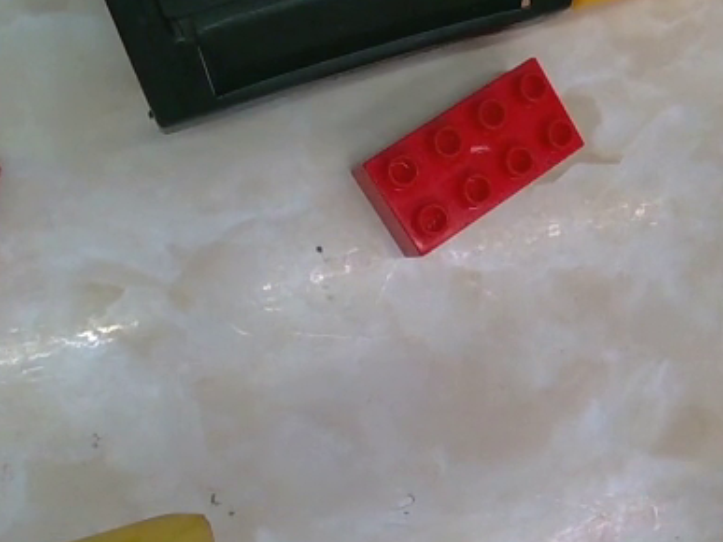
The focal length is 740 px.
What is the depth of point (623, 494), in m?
0.258
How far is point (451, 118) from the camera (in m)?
0.220
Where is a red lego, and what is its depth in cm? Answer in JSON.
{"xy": [436, 180], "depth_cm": 21.8}
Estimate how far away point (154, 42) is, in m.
0.163
